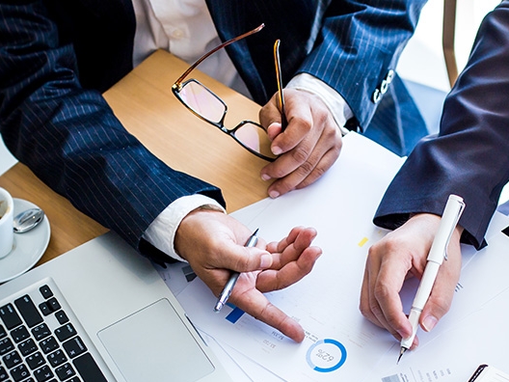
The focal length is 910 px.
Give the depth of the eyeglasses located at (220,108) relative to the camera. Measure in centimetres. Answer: 91.9 centimetres
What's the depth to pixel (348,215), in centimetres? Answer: 86.6 centimetres
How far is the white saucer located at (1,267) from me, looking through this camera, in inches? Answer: 32.5 inches
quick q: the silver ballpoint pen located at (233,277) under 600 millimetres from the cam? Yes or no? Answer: no
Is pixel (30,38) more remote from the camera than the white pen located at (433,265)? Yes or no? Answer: yes
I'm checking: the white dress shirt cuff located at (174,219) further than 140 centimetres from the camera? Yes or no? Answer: no
